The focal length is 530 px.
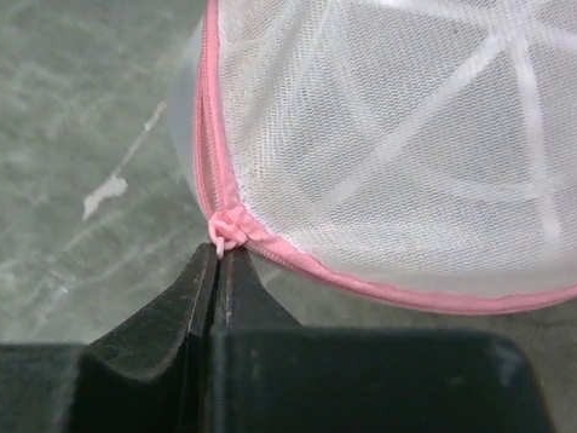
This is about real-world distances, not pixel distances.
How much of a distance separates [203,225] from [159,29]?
0.136 meters

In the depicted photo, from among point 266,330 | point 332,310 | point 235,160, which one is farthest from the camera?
point 332,310

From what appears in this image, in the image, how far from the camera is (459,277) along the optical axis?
14.3cm

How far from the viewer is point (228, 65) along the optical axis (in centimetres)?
13.6

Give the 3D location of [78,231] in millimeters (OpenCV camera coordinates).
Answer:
(-124, 9, 299)

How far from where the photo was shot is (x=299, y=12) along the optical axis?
0.449 feet

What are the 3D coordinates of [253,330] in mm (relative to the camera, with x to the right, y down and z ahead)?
(-2, 8, 35)

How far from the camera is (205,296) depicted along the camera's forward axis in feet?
0.337

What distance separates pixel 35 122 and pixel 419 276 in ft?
0.900

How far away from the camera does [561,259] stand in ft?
0.487

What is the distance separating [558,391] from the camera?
0.857 feet

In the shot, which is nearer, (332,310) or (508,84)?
(508,84)

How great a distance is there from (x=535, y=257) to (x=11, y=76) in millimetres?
327

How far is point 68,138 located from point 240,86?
21.8 centimetres

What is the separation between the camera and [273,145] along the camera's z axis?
0.446 feet

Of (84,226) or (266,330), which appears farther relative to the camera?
(84,226)

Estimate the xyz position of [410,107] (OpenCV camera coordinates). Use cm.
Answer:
(3.1, -2.8, 13.7)

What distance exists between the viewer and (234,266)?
121mm

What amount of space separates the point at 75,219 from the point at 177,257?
67mm

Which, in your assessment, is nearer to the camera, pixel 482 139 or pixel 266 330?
pixel 266 330

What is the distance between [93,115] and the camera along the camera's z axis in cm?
31.7

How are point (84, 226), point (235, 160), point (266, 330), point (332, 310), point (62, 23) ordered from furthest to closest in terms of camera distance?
1. point (62, 23)
2. point (84, 226)
3. point (332, 310)
4. point (235, 160)
5. point (266, 330)

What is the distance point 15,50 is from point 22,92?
0.113ft
